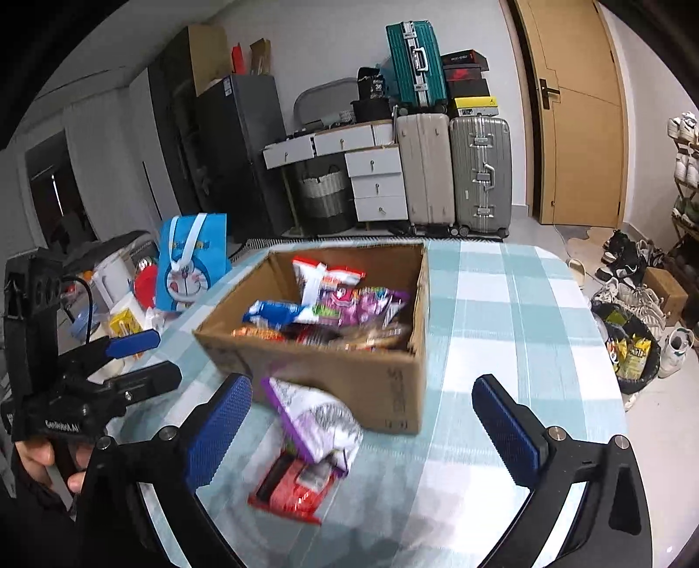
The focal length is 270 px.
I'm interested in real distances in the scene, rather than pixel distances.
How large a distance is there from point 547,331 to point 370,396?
0.249 meters

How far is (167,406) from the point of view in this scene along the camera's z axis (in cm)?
28.0

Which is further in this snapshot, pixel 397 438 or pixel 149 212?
pixel 149 212

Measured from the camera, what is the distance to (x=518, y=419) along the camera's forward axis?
0.072 metres

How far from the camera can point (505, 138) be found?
1175mm

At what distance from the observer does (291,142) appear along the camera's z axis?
163.4cm

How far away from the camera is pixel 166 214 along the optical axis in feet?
8.277

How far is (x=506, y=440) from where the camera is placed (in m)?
0.074

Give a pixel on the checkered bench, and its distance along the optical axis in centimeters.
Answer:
(502, 315), 32.2 centimeters

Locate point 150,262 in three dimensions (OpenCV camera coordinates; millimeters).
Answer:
(-726, -138, 705)

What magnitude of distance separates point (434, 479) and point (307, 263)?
272 mm

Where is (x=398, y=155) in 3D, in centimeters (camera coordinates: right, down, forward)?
(23.2, -93.2, 151.0)

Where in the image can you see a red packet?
[292,487]

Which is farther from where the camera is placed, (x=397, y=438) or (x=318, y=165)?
(x=318, y=165)

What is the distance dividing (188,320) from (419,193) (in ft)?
5.107

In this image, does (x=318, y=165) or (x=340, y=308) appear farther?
(x=318, y=165)

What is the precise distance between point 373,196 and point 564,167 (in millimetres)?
1482

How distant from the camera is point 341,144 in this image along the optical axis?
1572 millimetres

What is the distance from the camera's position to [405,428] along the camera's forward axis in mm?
212

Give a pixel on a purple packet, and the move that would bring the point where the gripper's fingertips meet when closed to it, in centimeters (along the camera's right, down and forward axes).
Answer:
(319,420), offset (-3.1, 4.5, 4.2)
